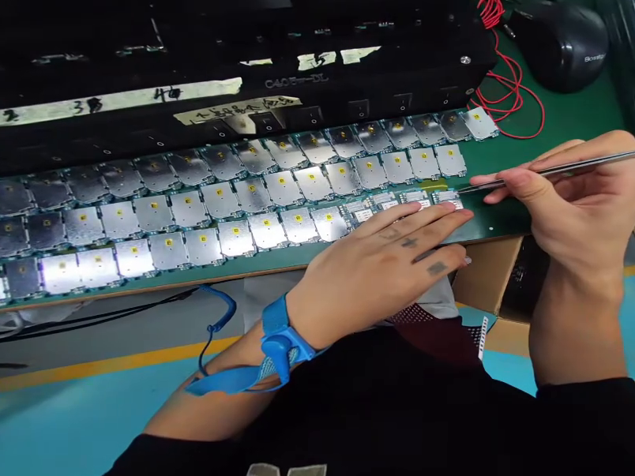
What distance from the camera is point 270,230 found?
0.661ft

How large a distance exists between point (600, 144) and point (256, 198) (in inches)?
8.71

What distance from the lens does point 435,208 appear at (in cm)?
16.6

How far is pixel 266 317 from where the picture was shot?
0.619ft

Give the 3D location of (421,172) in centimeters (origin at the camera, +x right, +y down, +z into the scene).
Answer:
(8.1, -7.0, 18.0)

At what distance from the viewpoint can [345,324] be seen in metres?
0.161

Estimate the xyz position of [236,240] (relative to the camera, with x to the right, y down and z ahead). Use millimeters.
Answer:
(-54, 2, 207)

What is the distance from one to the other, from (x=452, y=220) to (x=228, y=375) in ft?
0.678

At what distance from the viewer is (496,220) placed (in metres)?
0.187

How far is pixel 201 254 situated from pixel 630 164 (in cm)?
27.5

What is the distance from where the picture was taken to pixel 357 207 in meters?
0.191

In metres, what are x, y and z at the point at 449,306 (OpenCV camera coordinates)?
(0.205, 0.148, 0.356)

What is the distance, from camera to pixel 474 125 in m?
0.172

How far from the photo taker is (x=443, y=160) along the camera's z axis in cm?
17.7

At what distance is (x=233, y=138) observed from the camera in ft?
0.687
